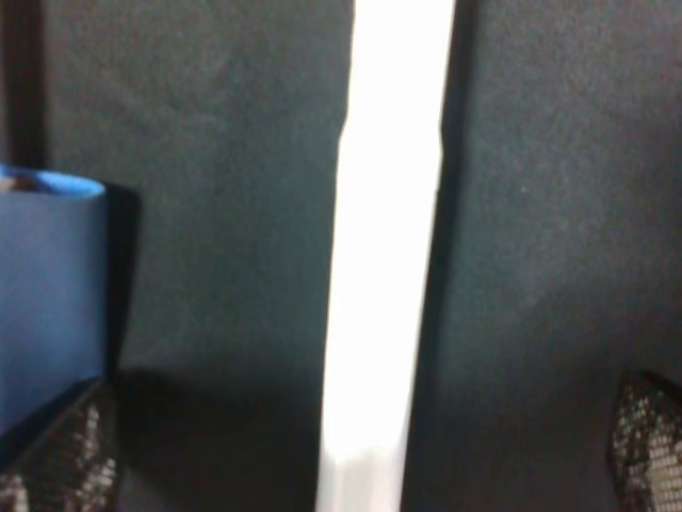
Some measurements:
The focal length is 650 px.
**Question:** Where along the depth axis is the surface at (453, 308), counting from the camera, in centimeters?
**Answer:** 12.6

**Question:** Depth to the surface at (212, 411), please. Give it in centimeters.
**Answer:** 12.9

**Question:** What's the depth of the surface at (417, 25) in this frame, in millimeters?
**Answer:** 94

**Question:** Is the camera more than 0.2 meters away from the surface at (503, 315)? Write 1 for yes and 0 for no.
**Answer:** 0

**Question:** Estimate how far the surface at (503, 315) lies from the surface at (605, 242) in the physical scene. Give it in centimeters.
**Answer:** 2.4

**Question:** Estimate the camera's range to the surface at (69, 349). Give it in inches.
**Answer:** 4.4

